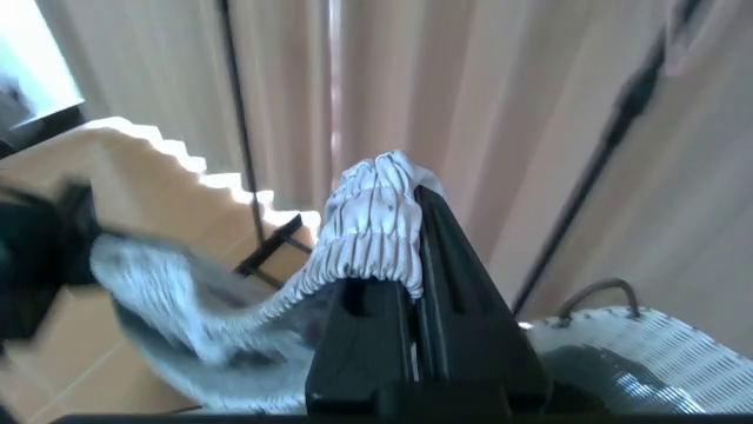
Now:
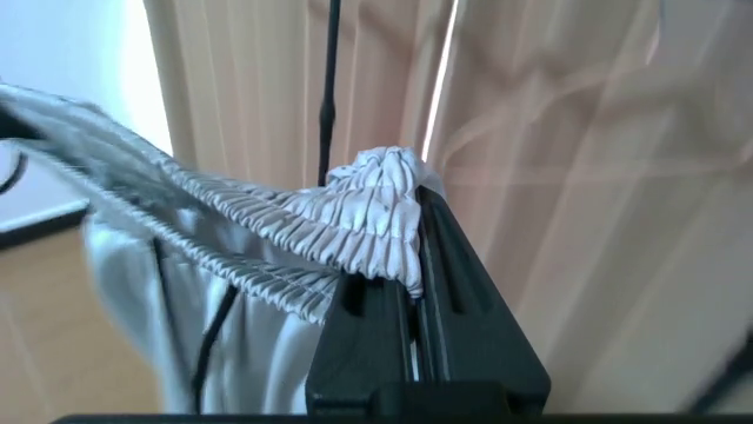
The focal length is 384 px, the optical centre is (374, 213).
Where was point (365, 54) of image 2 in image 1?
out of view
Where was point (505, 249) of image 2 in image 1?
[428, 99]
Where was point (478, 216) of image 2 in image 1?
[398, 69]
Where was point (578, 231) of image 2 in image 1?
[492, 67]
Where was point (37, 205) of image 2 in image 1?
out of view
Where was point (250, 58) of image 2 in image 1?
out of view
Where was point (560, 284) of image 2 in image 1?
[481, 126]
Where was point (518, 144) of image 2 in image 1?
out of view
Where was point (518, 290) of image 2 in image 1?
[445, 141]
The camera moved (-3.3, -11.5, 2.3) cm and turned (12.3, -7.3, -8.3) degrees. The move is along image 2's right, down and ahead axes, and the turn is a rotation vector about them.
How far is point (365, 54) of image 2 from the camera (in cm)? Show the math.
In image 1: out of view, so can't triangulate
Depth by eye ~ 75.1 cm
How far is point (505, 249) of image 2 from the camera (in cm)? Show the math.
In image 1: (428, 99)
Lens distortion: small
With the camera's turn undone = (428, 99) rotated by (-12.3, 7.3, 8.3) degrees = (486, 195)
Shift in y = 195 - 249 = -54 px
Pixels from centre = 195 - 213 = -18 px
Depth = (focal length * move down - pixels from centre * move ahead) / shift = (384 * (-11.5) - (-18) * 2.3) / (-54) = (-4416 - (-41.4)) / (-54) = -4374.6 / (-54) = 81.0 cm
